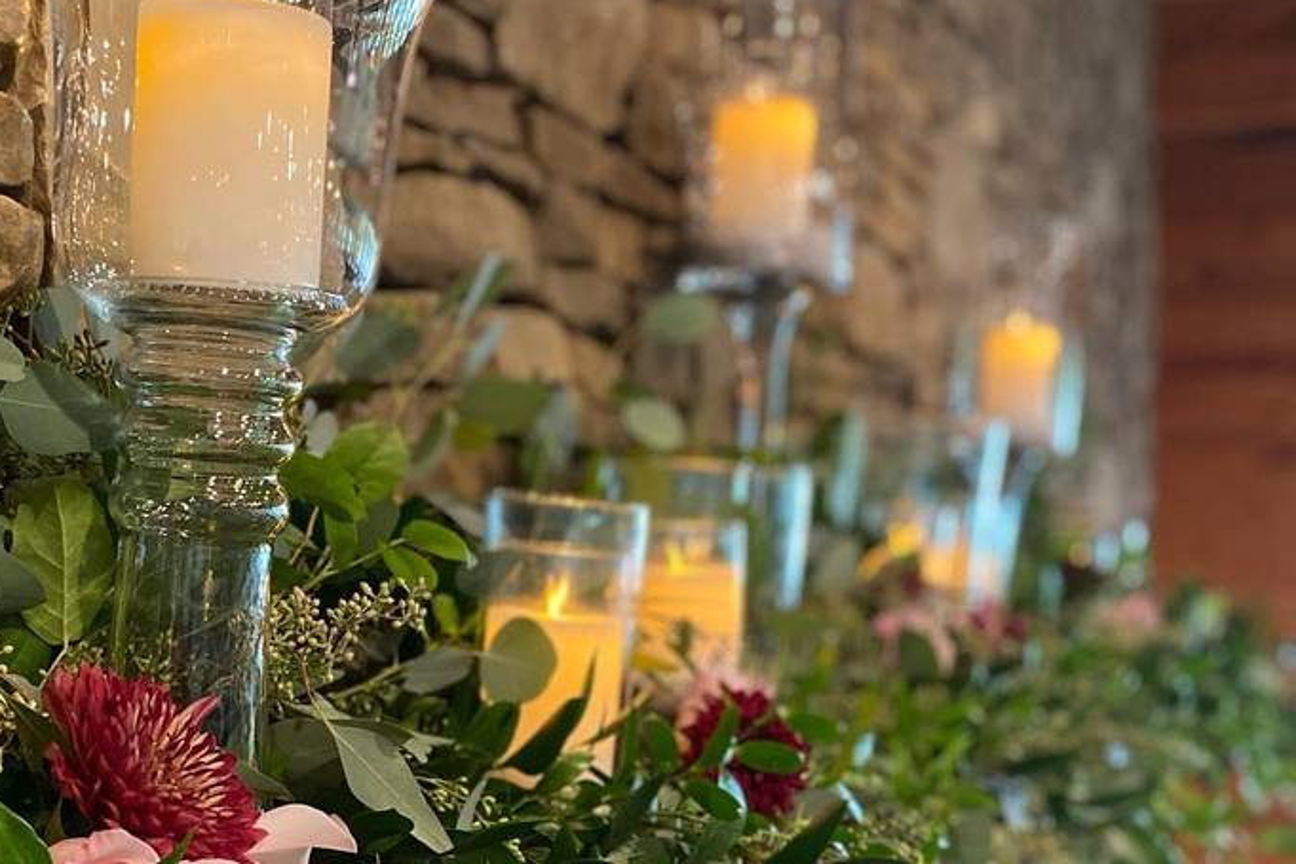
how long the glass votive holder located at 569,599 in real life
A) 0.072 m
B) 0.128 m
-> B
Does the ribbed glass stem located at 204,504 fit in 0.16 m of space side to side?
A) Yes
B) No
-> A
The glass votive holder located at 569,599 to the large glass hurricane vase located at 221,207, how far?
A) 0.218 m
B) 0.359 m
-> B
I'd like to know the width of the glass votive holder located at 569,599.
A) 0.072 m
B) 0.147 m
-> A
